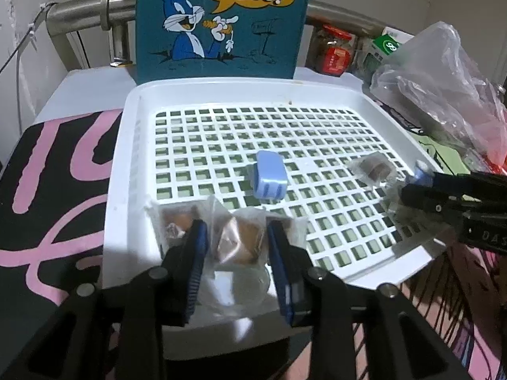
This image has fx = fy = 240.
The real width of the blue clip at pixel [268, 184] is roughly 2 cm.
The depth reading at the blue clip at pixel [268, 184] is 16 cm.
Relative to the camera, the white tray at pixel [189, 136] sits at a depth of 22 cm.
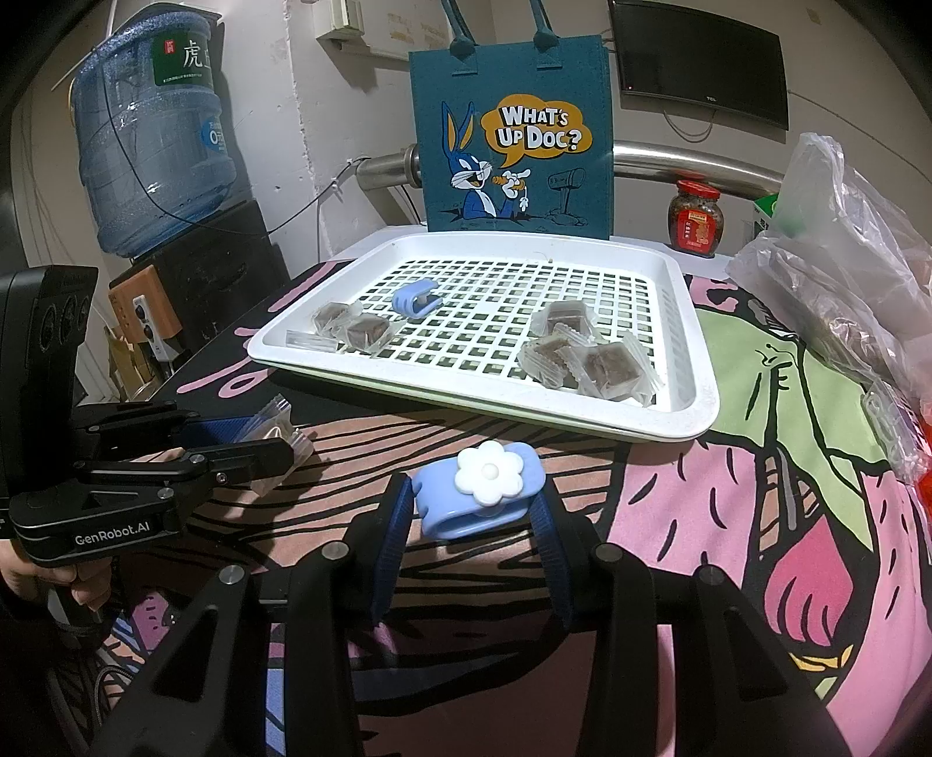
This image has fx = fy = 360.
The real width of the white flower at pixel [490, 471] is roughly 2 cm.
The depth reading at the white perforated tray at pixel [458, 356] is 23 cm.
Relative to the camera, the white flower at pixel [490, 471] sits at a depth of 11 cm.
